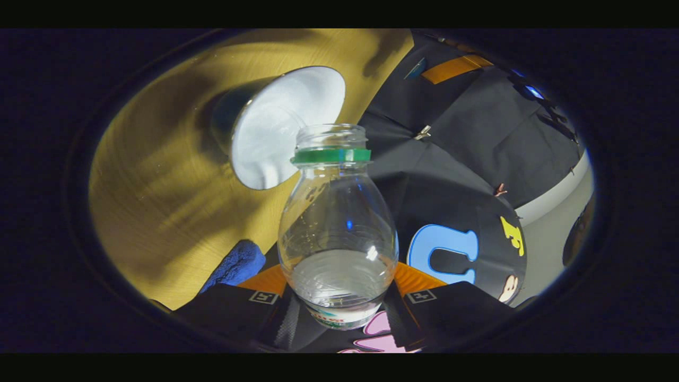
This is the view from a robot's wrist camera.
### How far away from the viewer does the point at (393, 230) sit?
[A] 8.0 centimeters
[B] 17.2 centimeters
A

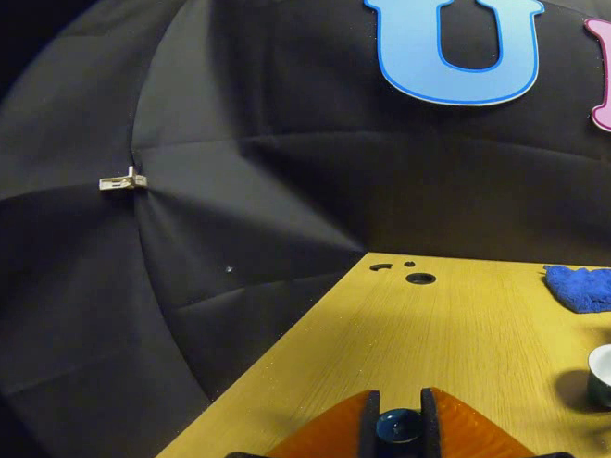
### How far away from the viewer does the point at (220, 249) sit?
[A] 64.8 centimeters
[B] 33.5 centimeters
A

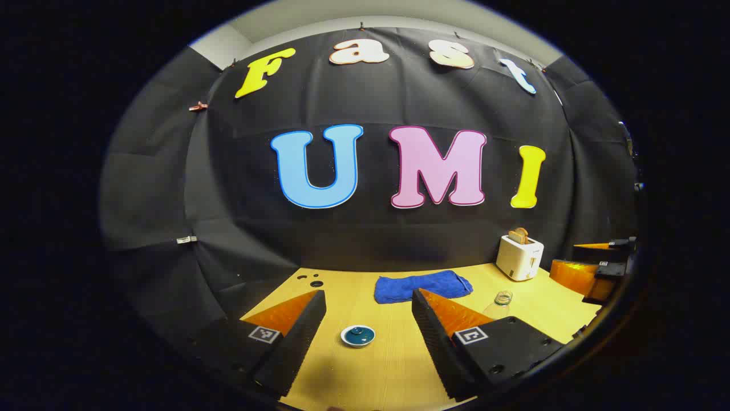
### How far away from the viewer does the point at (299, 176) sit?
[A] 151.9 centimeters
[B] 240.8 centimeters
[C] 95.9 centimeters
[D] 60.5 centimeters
D

